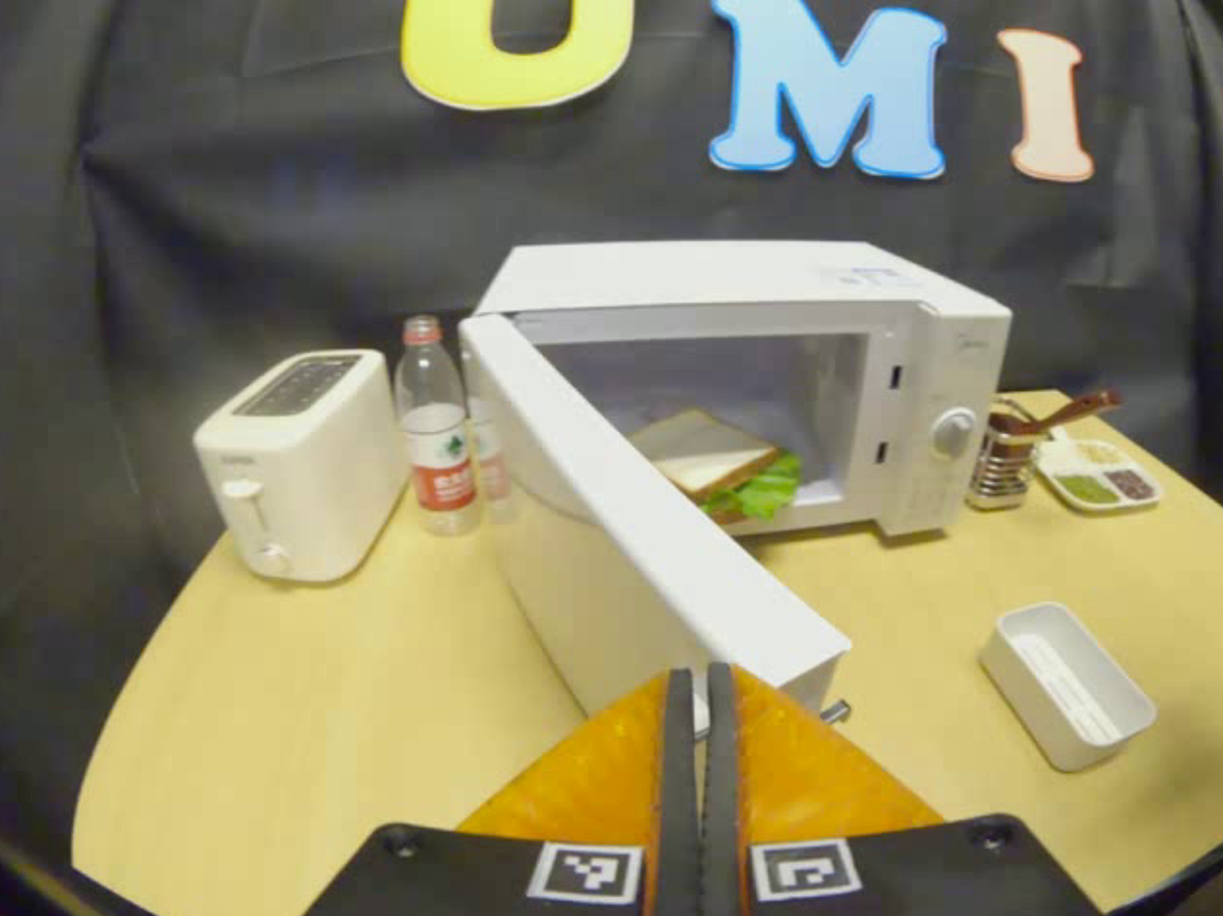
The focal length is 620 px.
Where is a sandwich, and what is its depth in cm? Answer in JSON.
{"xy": [735, 475], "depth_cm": 60.6}
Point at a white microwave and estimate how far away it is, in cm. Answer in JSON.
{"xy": [863, 353], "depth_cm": 52.7}
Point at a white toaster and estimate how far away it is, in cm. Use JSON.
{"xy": [298, 440], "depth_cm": 42.5}
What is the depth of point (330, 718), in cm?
33.8
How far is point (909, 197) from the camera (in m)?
0.86
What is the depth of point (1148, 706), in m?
0.30
